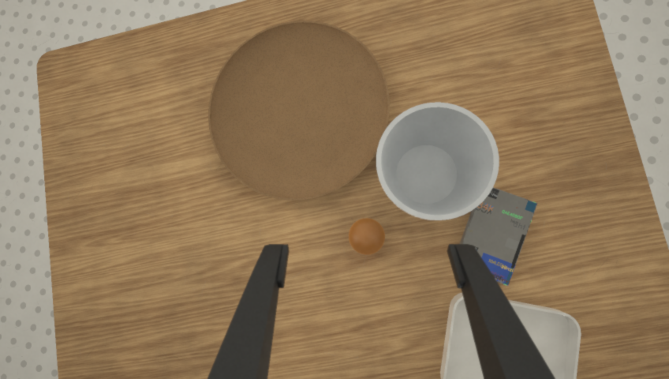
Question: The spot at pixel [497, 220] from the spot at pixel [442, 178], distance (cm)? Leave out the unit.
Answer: 6.2

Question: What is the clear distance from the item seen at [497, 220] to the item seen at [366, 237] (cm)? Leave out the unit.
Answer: 6.6

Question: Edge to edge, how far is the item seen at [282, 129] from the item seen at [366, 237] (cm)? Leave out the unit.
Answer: 3.5

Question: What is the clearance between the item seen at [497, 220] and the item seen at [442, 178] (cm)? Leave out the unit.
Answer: 1.5

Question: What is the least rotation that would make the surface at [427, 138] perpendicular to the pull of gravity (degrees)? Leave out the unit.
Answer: 69

